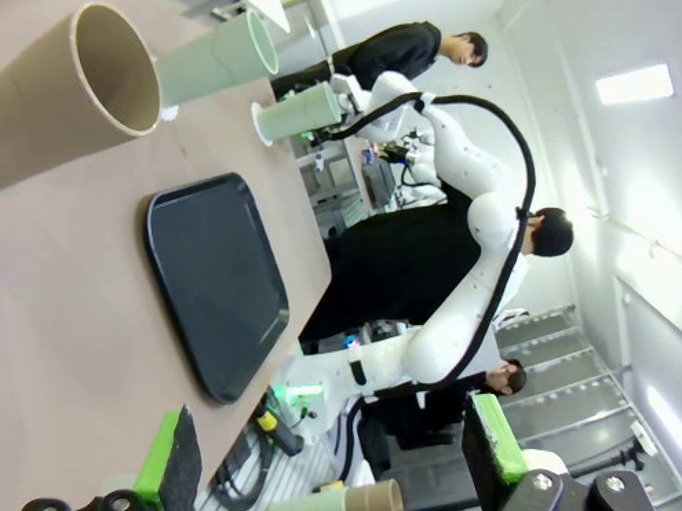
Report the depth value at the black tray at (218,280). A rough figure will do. 25 in.
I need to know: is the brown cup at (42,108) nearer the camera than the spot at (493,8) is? Yes.
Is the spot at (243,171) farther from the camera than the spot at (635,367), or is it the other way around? The spot at (635,367).
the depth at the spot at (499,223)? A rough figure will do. 41 in.
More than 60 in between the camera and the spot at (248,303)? No.
